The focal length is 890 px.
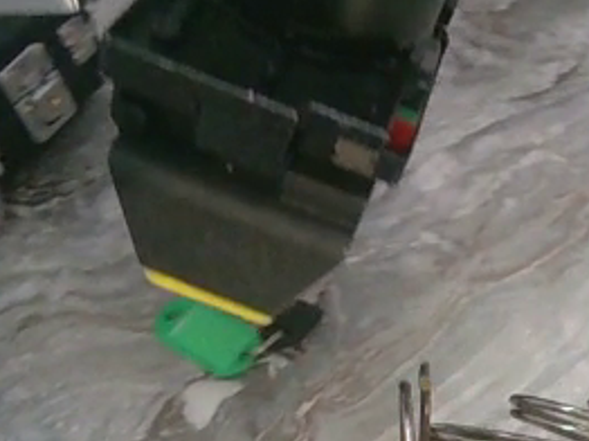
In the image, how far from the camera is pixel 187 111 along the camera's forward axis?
18.3cm

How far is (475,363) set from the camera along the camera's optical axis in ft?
0.99

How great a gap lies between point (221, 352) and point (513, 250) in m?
0.12

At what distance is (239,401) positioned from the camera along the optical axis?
0.32 metres

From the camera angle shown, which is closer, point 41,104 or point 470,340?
point 470,340

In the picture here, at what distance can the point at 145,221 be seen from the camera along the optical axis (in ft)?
0.71

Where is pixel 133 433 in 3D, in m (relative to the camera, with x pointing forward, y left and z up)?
(0.319, 0.055, -0.074)

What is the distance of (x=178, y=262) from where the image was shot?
22.4 cm

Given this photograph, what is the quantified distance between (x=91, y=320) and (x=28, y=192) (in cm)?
9.4

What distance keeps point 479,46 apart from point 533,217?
4.61 inches

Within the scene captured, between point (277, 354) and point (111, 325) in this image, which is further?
point (111, 325)

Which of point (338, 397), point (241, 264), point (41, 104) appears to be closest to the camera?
point (241, 264)

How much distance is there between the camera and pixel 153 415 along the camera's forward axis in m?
0.32

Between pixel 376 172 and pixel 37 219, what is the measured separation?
0.825ft

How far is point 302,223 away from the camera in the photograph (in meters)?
0.21

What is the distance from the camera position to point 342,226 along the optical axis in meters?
0.21

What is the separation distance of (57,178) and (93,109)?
1.93 inches

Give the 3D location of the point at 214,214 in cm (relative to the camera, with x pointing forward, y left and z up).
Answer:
(20.8, 1.8, 0.1)

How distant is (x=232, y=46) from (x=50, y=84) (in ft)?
0.82

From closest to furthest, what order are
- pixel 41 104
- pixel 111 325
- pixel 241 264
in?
1. pixel 241 264
2. pixel 111 325
3. pixel 41 104

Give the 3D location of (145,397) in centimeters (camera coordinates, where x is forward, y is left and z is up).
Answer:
(32.9, 5.3, -6.3)

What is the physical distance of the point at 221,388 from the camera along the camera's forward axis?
0.32 m
